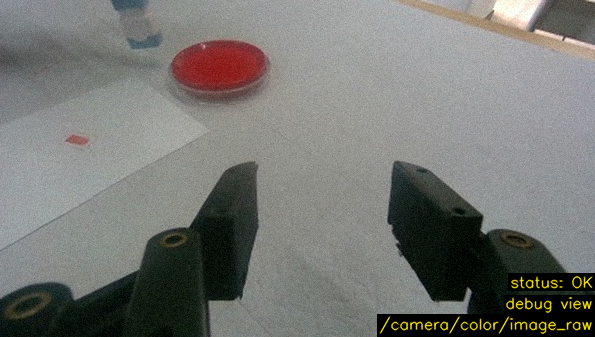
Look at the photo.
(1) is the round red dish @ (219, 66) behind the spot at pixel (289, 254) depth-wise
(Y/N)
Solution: Y
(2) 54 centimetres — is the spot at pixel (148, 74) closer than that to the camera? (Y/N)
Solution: Y
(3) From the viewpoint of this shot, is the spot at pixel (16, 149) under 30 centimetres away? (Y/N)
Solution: Y
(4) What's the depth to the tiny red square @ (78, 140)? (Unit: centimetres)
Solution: 19.7 centimetres
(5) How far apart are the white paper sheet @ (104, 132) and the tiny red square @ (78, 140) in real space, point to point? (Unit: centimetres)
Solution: 1.6 centimetres
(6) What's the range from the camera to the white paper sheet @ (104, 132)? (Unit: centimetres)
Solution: 20.4 centimetres
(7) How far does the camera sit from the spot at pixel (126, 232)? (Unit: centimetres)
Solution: 15.3 centimetres
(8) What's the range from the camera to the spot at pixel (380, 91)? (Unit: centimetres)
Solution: 25.0 centimetres
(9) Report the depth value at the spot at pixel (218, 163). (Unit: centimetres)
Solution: 18.8 centimetres
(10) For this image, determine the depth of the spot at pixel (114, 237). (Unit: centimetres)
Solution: 15.1 centimetres
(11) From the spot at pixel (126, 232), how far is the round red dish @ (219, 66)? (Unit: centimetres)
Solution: 14.8 centimetres
